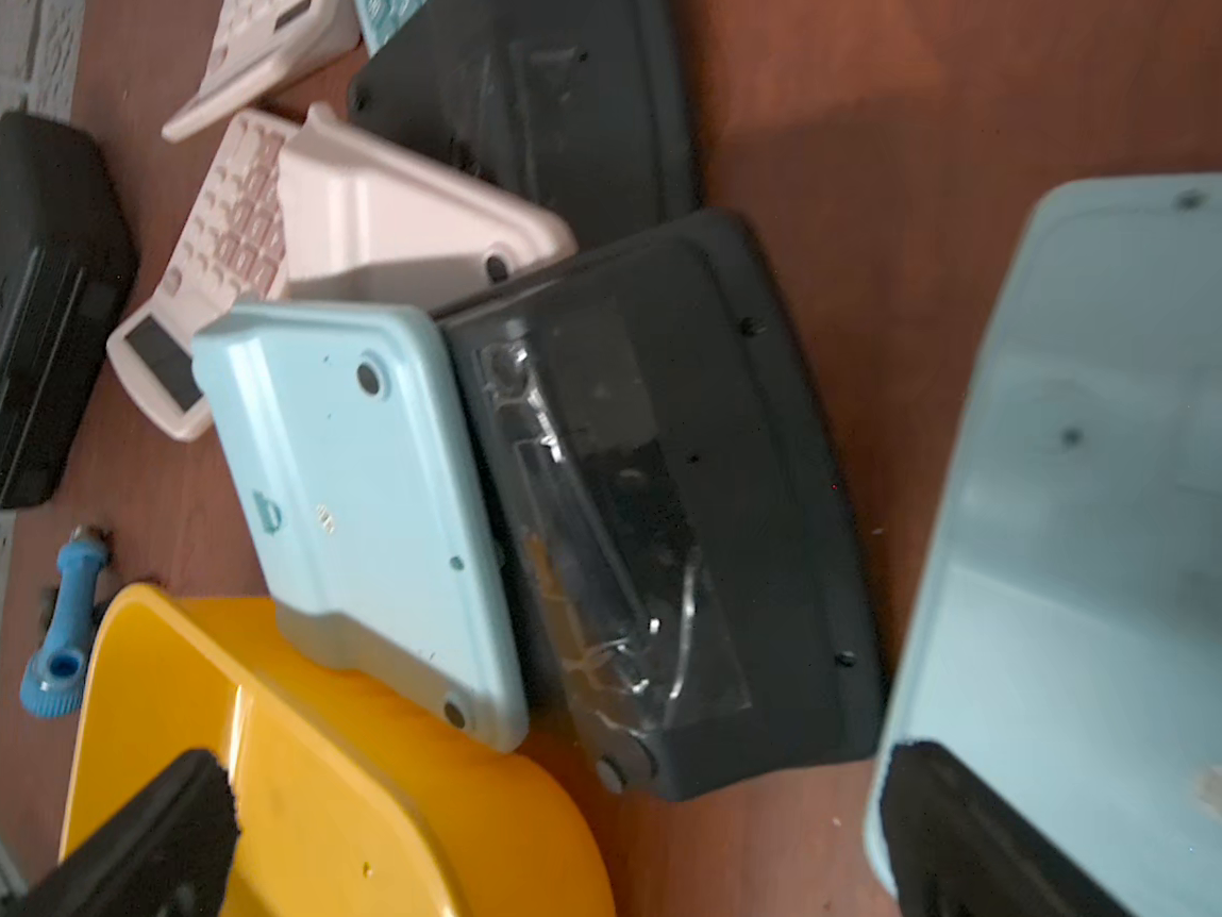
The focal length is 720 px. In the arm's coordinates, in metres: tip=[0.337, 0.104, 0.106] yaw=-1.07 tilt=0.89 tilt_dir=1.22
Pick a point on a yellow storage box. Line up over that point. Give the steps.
Yellow storage box: at (453, 869)
Going straight down, the gripper lands at: (788, 688)
Error right in the image ≈ -0.069 m
Error up in the image ≈ -0.043 m
Image right, in the arm's axes = (cos(yaw), sin(yaw)) = (cos(-1.07), sin(-1.07)) = (0.480, -0.877)
Image up, in the arm's axes = (-sin(yaw), cos(yaw)) = (0.877, 0.480)
Move = error right × image right + error up × image up = -0.069 × (0.480, -0.877) + (-0.043) × (0.877, 0.480) = (-0.071, 0.040) m
New position = tip + move = (0.337, 0.104) + (-0.071, 0.040) = (0.266, 0.144) m
Length of the move = √((-0.071)² + 0.040²) = 0.081 m
Lined up already (within 0.02 m)? 0.081 ≥ 0.02, so no
